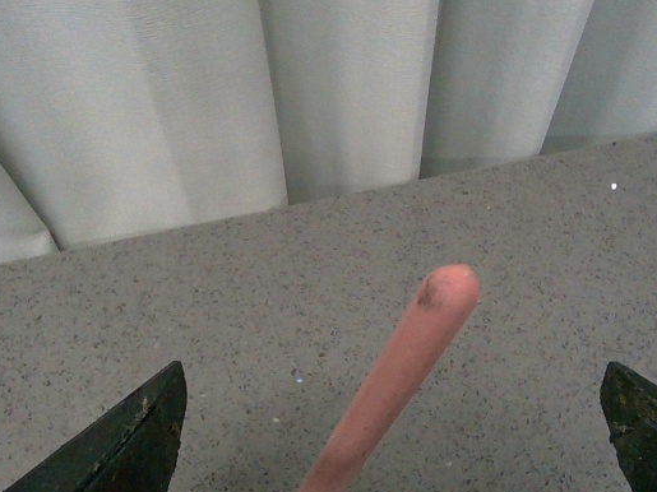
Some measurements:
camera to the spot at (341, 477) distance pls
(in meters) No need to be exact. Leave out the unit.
0.09
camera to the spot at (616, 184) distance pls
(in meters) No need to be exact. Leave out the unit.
0.39
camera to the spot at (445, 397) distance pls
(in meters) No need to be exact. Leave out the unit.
0.28
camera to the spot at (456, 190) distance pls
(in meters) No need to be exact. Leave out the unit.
0.39
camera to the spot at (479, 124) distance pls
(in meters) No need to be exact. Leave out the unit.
0.43
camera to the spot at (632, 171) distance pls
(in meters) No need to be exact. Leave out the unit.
0.40
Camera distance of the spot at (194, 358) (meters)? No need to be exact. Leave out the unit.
0.30
